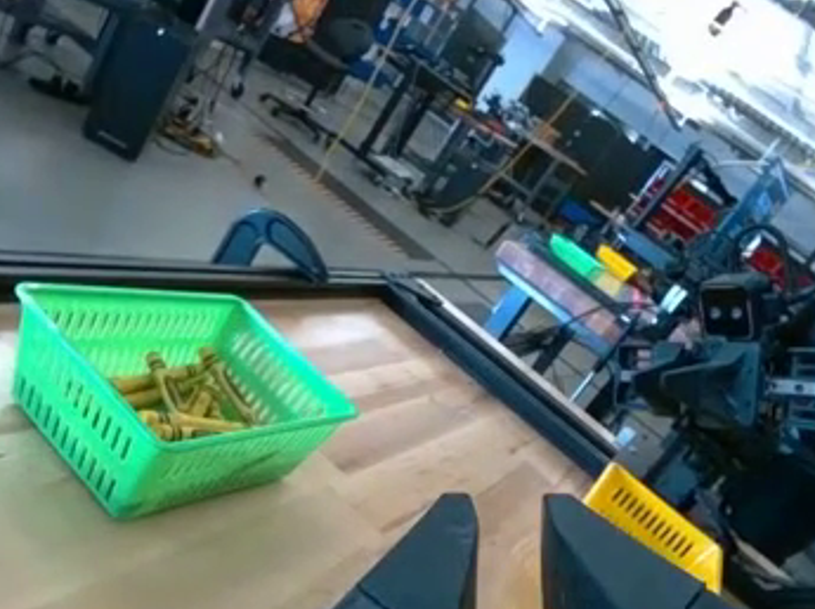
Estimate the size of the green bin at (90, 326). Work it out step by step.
True span ≈ 16.5 cm
Edges: (15, 395), (353, 416)
Apparent span = √((353 - 15)² + (416 - 395)²) = 339 px
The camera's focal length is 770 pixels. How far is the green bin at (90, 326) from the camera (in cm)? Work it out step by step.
Depth = focal length × true span / apparent span = 770 × 16.5 / 339 = 37.5 cm
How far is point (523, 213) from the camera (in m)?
4.66
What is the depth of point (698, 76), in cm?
419.2
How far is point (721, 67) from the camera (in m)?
4.14
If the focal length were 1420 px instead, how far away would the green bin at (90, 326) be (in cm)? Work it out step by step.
Depth = focal length × true span / apparent span = 1420 × 16.5 / 339 = 69.1 cm
